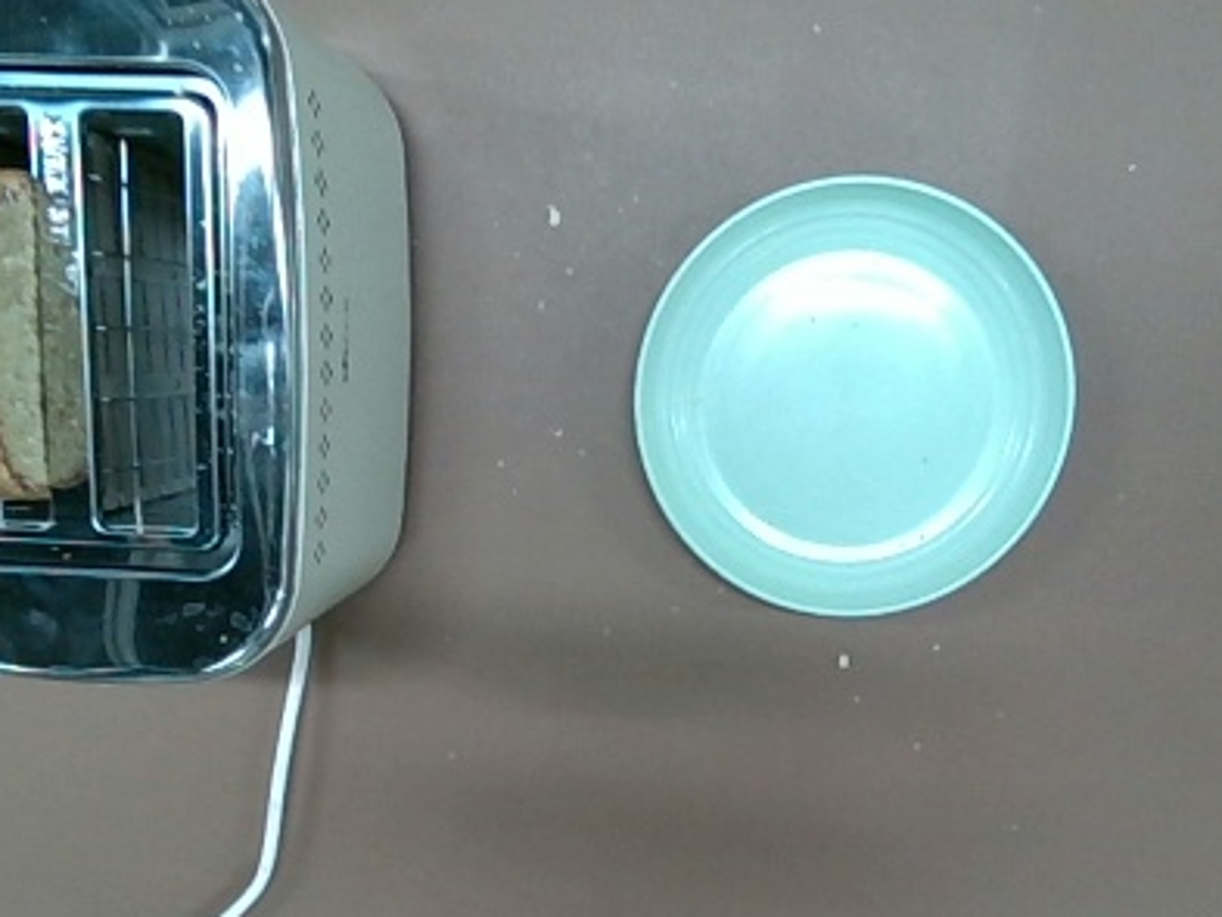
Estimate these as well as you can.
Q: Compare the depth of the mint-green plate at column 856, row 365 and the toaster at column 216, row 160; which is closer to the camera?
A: the toaster
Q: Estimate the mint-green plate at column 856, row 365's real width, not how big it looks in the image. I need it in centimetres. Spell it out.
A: twenty centimetres
